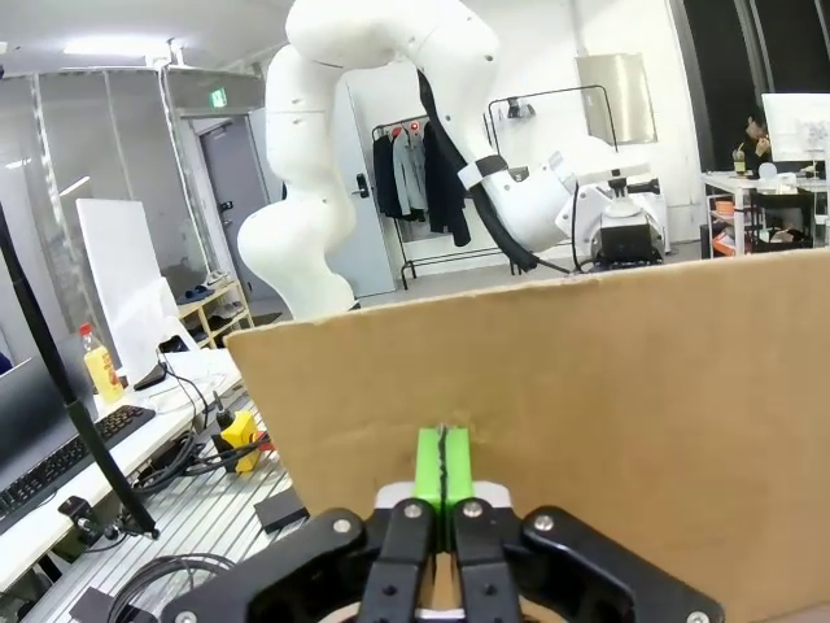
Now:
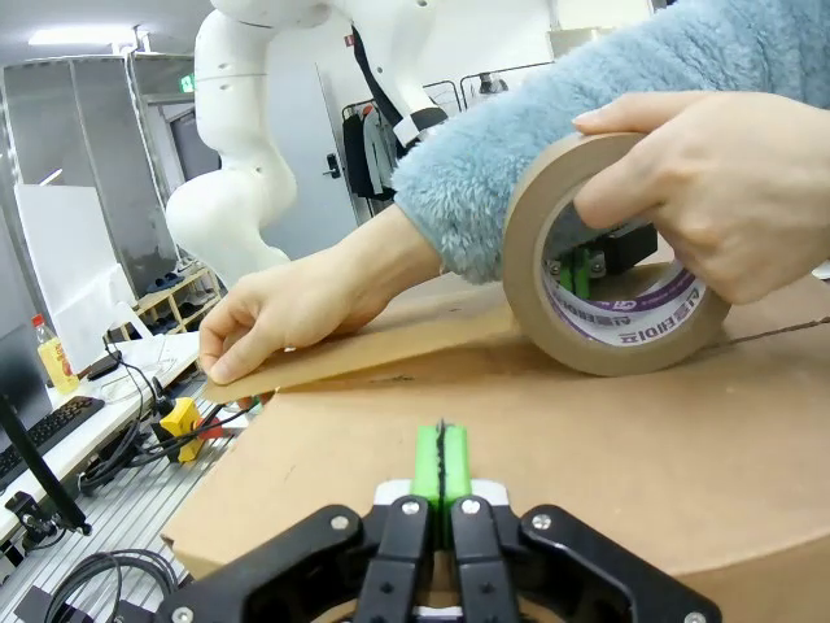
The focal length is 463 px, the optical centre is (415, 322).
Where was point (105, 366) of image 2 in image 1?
[154, 377]
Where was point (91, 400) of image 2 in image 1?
[141, 410]
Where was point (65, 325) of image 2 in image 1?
[124, 336]
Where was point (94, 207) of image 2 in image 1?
[142, 221]
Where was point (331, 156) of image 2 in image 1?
[360, 176]
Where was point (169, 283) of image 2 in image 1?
[199, 296]
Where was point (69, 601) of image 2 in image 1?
[131, 602]
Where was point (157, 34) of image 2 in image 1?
[190, 48]
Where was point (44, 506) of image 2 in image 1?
[99, 511]
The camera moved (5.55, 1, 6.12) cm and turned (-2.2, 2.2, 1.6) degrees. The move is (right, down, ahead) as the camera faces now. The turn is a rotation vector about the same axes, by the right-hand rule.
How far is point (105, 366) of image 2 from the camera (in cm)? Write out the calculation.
In image 1: (154, 377)
Lens distortion: too large to triangulate
Estimated depth ≈ 96.4 cm
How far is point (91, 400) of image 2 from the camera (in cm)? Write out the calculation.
In image 1: (141, 410)
Lens distortion: too large to triangulate
Estimated depth ≈ 79.0 cm
